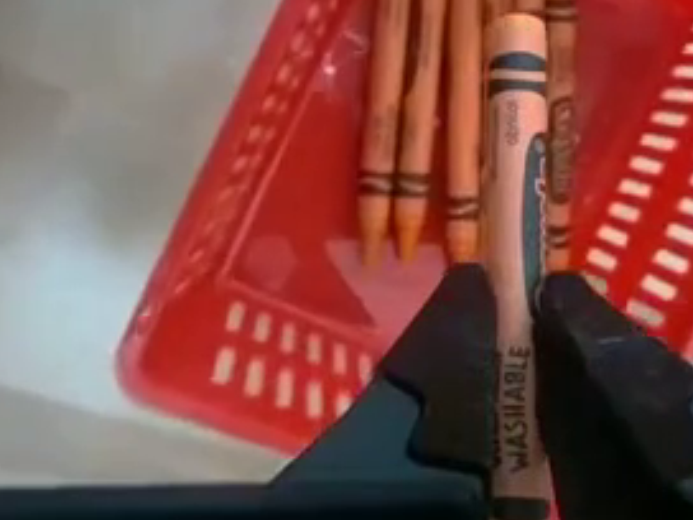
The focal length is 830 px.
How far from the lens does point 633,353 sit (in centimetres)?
8.0

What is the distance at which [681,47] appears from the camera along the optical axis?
8.61 inches

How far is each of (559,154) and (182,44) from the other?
103 millimetres

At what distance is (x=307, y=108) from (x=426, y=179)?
0.036m

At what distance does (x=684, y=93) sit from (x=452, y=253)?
7.7 cm

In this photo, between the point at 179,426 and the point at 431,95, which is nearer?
the point at 431,95

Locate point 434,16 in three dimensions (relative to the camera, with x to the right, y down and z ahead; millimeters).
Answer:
(23, -62, 205)

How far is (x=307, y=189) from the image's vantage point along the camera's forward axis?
8.58 inches

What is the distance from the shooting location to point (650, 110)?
0.221m

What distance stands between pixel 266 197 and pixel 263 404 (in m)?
0.059

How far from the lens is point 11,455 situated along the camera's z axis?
0.747 feet

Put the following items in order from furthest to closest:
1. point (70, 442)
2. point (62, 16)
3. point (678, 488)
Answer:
point (70, 442) > point (62, 16) > point (678, 488)

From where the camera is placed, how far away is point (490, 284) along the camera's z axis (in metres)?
0.100

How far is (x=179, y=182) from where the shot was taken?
0.219m

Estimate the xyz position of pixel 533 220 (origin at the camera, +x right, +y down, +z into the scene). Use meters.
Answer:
(0.024, -0.005, 0.103)

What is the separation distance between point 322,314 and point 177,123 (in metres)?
0.062

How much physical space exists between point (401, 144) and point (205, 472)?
0.102 m

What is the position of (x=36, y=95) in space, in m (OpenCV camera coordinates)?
(-0.075, -0.041, 0.211)

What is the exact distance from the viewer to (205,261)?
0.652 ft

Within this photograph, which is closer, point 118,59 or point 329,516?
point 329,516

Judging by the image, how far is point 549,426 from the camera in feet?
0.308

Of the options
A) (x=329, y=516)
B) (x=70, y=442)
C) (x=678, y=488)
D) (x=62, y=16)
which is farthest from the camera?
(x=70, y=442)

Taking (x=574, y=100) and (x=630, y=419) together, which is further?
(x=574, y=100)
